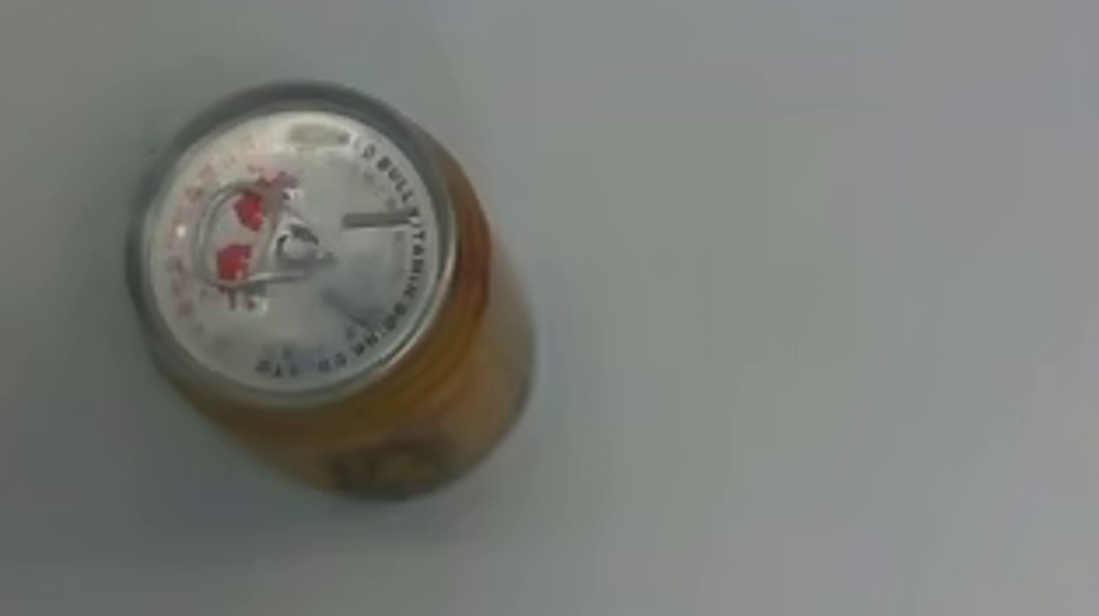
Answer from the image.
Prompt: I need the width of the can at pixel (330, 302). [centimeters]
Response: 6.1cm

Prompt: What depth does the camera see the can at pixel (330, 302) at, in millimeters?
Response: Maybe 371mm.

